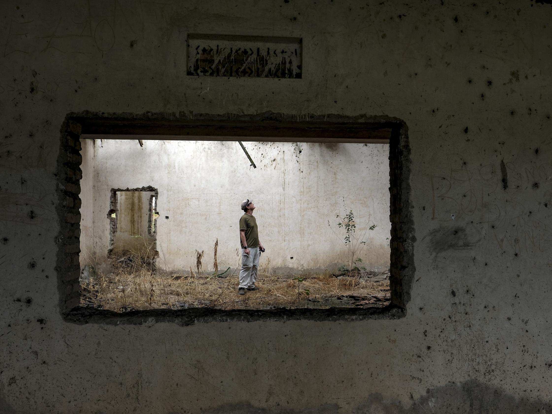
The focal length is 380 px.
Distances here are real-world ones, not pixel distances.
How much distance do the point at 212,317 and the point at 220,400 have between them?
21.7 inches

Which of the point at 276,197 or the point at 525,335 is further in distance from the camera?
the point at 276,197

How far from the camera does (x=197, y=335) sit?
8.27 ft

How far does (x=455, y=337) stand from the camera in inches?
102

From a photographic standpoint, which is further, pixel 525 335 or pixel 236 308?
pixel 236 308

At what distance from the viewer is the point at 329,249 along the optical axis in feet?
27.7

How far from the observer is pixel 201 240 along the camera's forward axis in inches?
325

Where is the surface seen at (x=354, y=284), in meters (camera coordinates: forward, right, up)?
(7.45, 1.54, -1.52)

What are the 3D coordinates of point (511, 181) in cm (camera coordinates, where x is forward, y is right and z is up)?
(264, 164, 18)

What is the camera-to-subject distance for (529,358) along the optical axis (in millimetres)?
2604

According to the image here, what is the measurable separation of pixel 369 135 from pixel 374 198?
5444mm

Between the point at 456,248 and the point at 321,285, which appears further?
the point at 321,285

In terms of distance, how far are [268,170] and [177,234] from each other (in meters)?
2.44

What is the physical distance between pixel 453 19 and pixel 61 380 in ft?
11.7

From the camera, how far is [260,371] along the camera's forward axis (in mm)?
2541

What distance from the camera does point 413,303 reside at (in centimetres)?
259

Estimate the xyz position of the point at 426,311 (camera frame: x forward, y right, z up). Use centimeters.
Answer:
(259, 103, -71)

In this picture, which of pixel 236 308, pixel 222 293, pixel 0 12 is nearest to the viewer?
pixel 0 12

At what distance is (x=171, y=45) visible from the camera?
255cm

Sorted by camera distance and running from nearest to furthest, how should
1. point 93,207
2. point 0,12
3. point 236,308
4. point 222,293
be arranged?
point 0,12
point 236,308
point 222,293
point 93,207

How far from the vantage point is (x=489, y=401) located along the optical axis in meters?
2.57

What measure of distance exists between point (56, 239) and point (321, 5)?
2370 mm

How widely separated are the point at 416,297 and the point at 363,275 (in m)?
5.79
